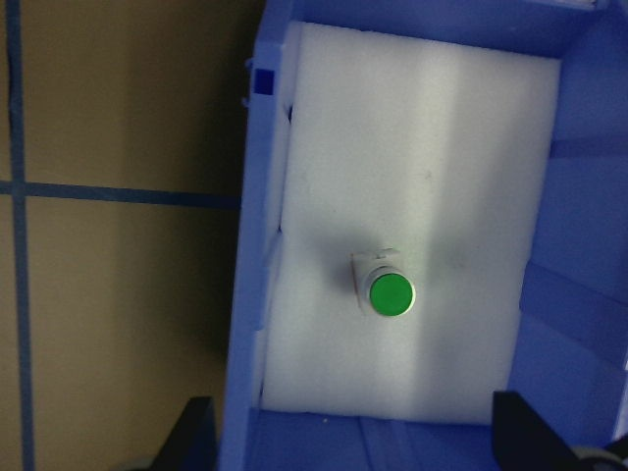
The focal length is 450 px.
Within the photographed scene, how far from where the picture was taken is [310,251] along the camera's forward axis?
1.156ft

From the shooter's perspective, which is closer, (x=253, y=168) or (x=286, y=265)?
(x=253, y=168)

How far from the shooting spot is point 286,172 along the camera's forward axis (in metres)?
0.339

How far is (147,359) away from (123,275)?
7.1 cm

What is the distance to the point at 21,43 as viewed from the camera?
0.325m

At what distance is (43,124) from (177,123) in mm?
98

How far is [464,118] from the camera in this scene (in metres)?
0.341

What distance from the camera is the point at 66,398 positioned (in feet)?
1.205

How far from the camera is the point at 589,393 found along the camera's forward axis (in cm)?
29.3

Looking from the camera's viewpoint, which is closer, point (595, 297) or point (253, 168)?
point (253, 168)

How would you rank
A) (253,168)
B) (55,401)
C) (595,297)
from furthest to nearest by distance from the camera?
(55,401), (595,297), (253,168)

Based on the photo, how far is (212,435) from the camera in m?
0.142

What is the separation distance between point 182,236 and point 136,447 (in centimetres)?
18.3

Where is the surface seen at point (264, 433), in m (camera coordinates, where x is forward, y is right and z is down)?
(0.344, -0.041, 0.150)

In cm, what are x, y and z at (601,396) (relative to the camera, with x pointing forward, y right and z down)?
(28.3, 17.8, 10.1)

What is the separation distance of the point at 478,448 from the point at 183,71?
14.40 inches

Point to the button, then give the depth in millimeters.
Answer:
[392,292], 297 millimeters

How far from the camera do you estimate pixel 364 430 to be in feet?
1.185
